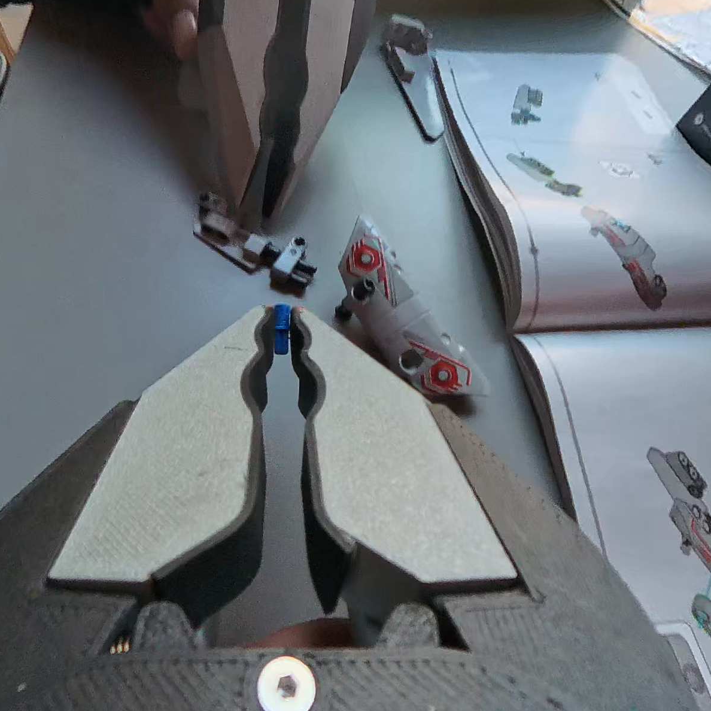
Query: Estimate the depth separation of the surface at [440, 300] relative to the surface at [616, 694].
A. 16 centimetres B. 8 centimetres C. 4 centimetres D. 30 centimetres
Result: A
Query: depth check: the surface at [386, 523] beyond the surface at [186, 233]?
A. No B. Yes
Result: A
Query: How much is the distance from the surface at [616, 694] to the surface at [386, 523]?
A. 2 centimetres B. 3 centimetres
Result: B
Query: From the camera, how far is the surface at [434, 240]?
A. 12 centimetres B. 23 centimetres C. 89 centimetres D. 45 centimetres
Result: B
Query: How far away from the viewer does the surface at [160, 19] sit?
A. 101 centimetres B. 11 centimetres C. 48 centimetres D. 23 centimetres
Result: D
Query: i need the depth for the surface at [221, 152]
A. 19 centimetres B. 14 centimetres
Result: A
